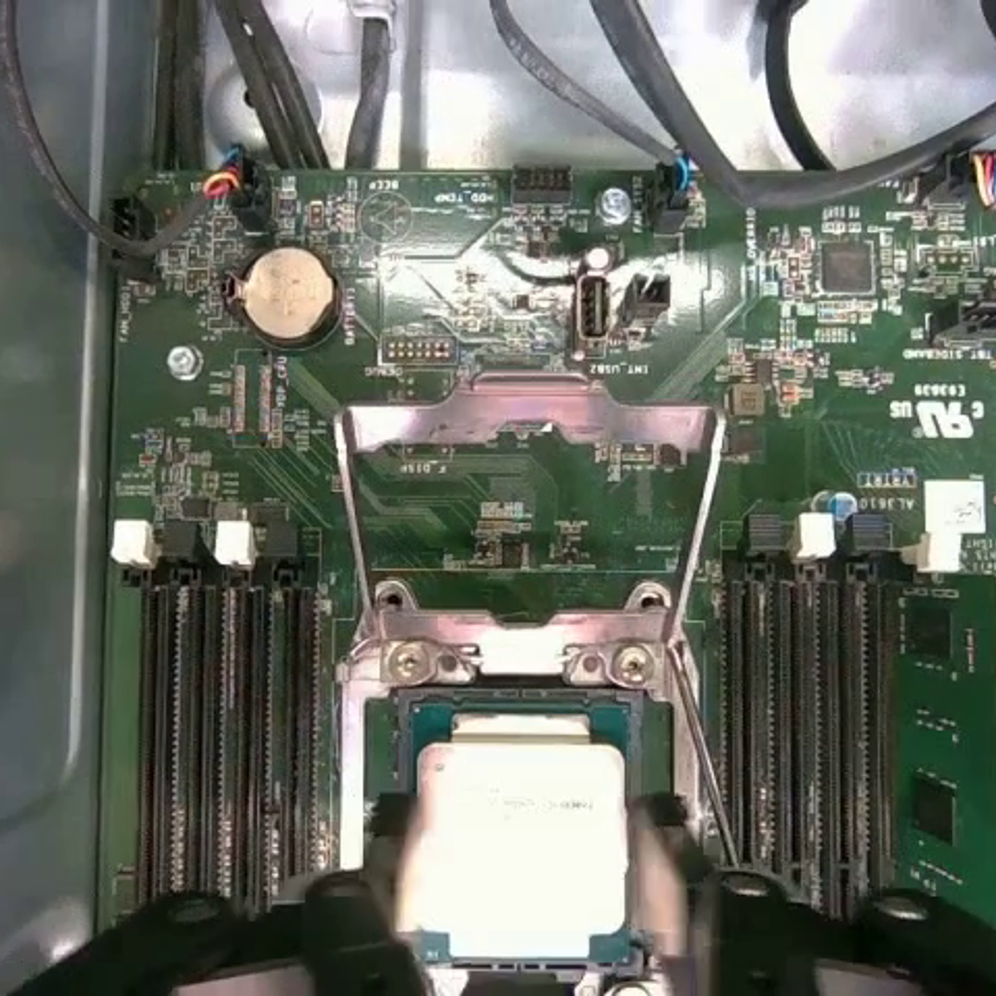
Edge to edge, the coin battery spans 2.4 cm.
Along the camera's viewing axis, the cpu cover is 17.9 cm out.
